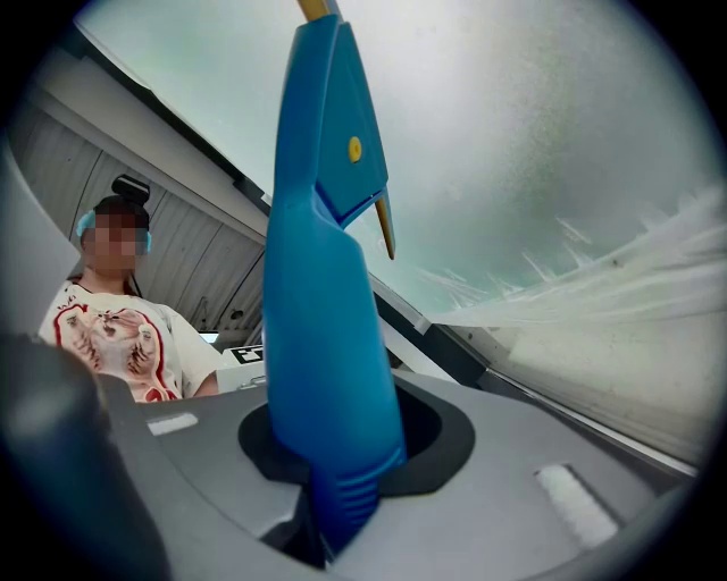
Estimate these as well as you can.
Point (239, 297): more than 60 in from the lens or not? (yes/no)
yes
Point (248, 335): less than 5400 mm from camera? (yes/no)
yes
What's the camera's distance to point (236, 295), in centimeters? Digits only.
233.6
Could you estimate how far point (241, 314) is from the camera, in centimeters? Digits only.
213.3
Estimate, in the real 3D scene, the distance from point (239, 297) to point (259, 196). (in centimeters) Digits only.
201.6
